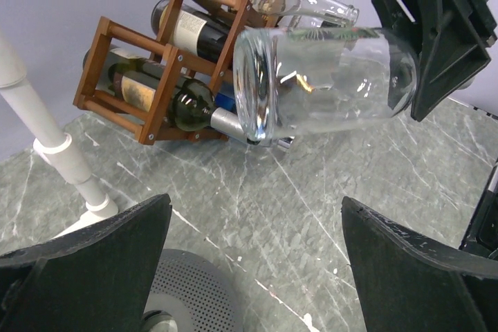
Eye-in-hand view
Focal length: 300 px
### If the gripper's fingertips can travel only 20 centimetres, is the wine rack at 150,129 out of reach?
Yep.

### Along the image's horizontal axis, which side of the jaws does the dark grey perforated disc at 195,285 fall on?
Left.

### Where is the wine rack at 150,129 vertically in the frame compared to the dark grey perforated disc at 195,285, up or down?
Up.

